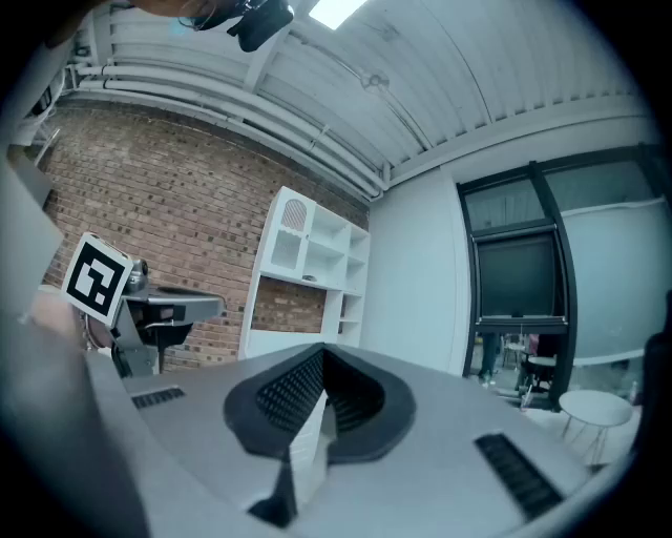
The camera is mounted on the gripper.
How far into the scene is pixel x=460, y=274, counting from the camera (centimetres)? 107
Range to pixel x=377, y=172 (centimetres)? 182
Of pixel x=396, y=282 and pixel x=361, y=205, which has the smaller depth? pixel x=396, y=282
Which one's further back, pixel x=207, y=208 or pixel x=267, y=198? pixel x=267, y=198
